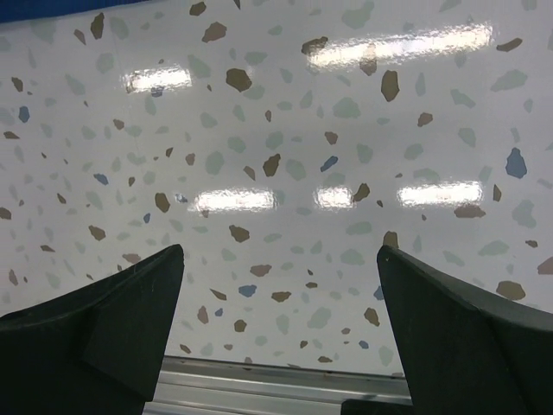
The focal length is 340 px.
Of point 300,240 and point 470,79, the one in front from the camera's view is point 470,79.
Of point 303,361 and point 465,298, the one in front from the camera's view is point 465,298.
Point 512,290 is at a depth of 26.1 centimetres.
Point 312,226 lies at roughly 28.1 centimetres from the camera.
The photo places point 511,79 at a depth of 21.9 centimetres.
